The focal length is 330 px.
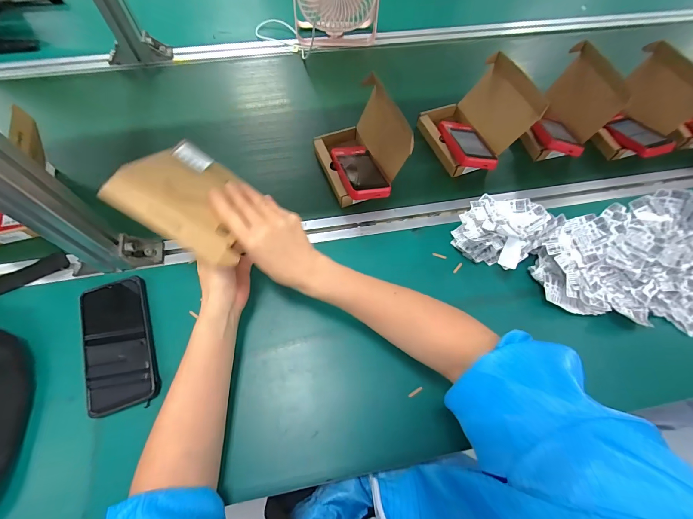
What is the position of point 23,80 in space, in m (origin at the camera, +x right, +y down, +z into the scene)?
(-0.588, -0.325, 0.592)

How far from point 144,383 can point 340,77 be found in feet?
2.31

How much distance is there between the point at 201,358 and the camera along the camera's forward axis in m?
0.35

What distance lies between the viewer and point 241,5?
1.14 metres

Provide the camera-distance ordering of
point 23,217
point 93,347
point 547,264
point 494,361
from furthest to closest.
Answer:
point 547,264 → point 93,347 → point 23,217 → point 494,361

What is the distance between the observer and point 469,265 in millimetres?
491

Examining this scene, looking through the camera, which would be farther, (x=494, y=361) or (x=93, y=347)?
(x=93, y=347)

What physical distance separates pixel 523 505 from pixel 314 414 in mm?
258

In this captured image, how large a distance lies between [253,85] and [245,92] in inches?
0.91

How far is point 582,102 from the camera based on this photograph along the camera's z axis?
57.2 cm

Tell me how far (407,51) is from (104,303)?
75.8 centimetres

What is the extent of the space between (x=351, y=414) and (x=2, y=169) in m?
0.43

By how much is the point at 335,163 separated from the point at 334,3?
1.250 feet

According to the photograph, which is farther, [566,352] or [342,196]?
[342,196]

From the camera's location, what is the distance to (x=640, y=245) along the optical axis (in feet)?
1.42

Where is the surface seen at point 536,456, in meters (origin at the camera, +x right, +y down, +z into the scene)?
(0.135, 0.141, 0.232)

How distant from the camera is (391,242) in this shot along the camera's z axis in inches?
19.77

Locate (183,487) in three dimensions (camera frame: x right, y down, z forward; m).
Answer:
(-0.150, 0.210, 0.298)

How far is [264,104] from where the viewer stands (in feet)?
2.08

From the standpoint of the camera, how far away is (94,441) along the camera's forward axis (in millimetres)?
370

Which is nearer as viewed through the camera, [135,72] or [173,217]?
[173,217]

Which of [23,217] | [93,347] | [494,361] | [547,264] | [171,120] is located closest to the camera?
[494,361]

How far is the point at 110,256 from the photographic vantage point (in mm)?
417
